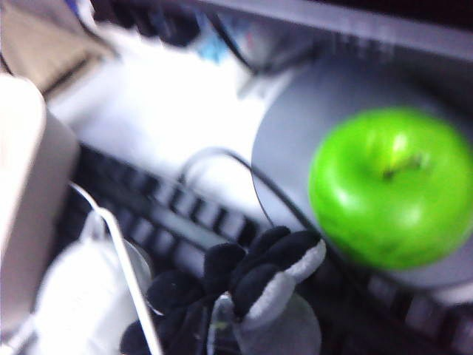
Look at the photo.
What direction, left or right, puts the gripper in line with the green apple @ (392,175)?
right
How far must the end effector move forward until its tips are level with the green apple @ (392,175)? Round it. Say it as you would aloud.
seven centimetres
